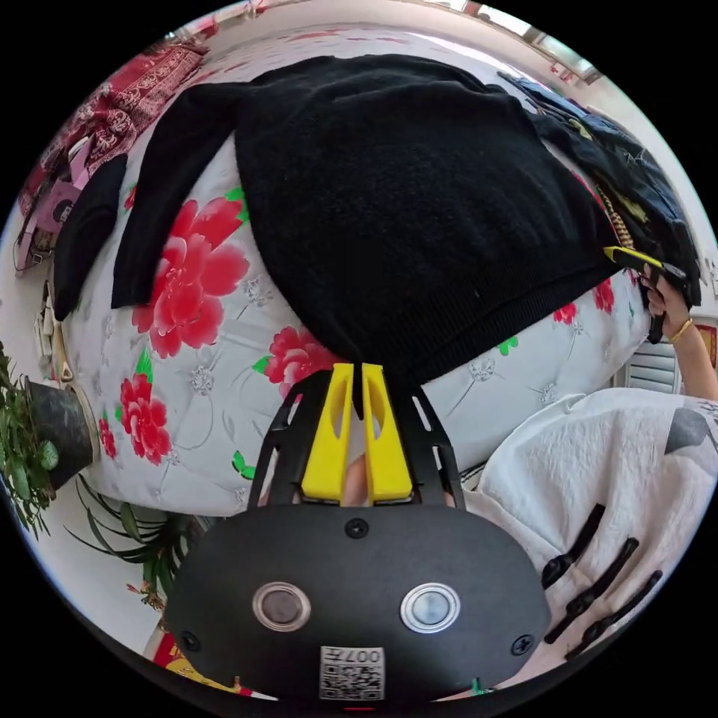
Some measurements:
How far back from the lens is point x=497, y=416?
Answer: 8 inches
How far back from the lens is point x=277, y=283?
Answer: 7 inches
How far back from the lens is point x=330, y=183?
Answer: 6 inches
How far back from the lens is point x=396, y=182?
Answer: 7 inches
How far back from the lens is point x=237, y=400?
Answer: 8 inches
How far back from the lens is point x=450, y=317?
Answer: 8 inches
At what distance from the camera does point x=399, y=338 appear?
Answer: 8 inches
